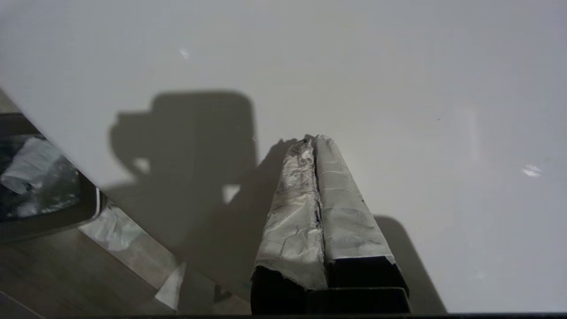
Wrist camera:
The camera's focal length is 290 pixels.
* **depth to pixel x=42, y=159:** 20.2 in
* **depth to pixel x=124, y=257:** 28.7 in
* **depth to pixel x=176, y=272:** 30.1 in
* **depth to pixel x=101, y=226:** 27.0 in
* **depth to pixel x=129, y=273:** 29.0 in
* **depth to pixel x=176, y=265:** 30.7 in
